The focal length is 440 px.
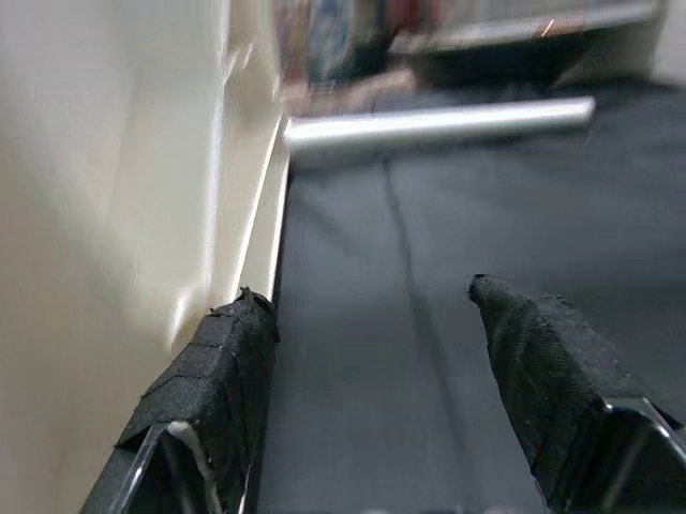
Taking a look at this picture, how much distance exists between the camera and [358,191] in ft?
1.38

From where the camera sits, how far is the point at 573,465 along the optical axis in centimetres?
6.7

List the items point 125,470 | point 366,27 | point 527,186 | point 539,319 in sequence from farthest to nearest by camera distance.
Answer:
point 366,27 > point 527,186 > point 539,319 > point 125,470

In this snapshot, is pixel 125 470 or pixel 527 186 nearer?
pixel 125 470

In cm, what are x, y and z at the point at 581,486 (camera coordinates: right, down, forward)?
(3.5, 3.5, 6.7)

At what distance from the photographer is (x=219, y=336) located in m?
0.08

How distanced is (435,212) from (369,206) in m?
0.06

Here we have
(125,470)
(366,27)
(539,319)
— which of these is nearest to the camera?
(125,470)

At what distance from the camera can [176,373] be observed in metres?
0.07

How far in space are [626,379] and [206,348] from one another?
66mm

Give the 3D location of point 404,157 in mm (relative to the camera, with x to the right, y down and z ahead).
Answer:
(59, -110, 483)

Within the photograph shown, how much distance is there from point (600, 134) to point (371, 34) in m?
0.68

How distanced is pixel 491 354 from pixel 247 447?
0.180 ft

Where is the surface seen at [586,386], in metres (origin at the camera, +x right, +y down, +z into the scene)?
(0.034, 0.019, 0.064)

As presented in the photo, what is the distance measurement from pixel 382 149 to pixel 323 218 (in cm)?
16.9

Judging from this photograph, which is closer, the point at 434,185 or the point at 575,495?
the point at 575,495

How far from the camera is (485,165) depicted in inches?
17.43

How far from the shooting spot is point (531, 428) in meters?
0.08

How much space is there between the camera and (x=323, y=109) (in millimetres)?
725

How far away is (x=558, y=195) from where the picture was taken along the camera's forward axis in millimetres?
368

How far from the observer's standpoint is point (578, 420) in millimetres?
65

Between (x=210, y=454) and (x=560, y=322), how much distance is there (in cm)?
6.1

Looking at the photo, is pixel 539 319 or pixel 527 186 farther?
pixel 527 186
